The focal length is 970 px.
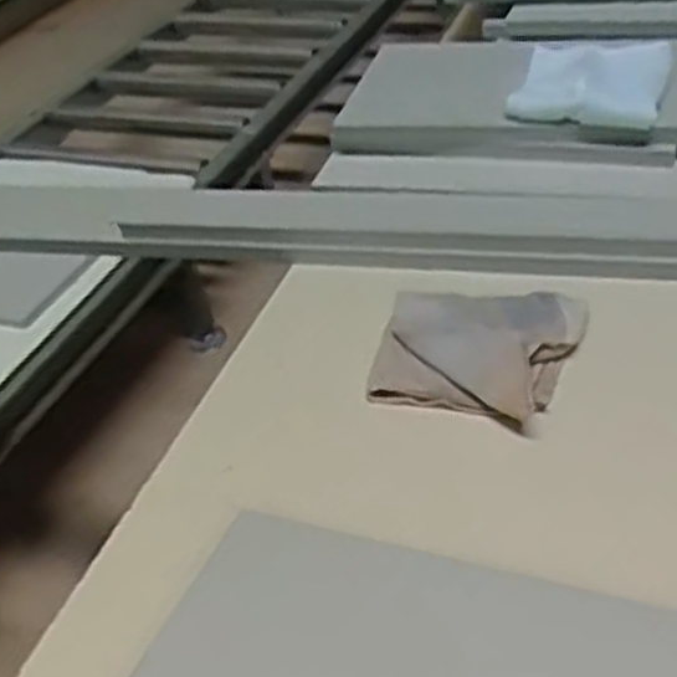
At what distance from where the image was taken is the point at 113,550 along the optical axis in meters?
0.667

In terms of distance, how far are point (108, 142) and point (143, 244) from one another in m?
1.732

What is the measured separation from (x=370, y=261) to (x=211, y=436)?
0.254 m

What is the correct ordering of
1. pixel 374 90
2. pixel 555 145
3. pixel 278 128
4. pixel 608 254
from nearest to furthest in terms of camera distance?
pixel 608 254 < pixel 555 145 < pixel 374 90 < pixel 278 128

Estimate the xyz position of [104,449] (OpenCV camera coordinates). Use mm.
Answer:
(-437, 209, 1848)

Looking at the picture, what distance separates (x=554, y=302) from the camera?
779mm

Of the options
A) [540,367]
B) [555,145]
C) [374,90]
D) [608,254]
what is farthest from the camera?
[374,90]

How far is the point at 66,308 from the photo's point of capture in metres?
1.717

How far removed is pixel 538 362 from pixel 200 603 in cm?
31.0

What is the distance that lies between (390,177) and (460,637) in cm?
50.6

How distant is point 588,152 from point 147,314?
1109 mm

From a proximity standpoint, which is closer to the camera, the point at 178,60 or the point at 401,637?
the point at 401,637

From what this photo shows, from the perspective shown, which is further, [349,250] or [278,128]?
[278,128]

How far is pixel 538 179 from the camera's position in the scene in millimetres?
959

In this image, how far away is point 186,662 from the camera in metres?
0.582

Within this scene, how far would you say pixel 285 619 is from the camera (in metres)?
0.605

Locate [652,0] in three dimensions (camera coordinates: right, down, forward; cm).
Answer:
(40.4, -43.3, 125.9)

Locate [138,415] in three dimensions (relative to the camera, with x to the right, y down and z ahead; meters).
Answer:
(-0.381, 0.149, 1.886)

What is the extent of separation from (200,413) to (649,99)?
0.524 metres

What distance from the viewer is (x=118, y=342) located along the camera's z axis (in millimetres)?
1797

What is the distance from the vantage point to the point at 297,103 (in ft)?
8.376

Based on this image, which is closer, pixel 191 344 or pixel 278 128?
pixel 191 344

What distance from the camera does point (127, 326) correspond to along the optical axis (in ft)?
5.934
